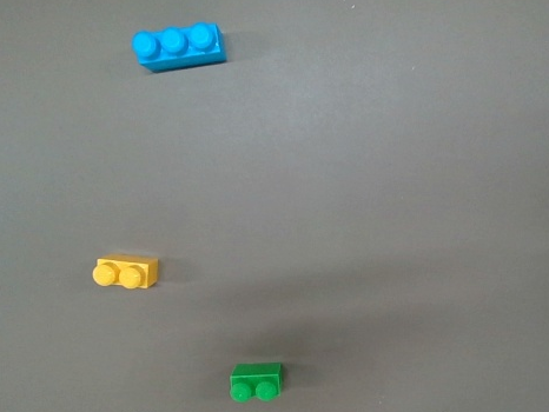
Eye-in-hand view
the green brick tip-to-tip length (meters)	0.066
blue brick position in the image	(179, 45)
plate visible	NO
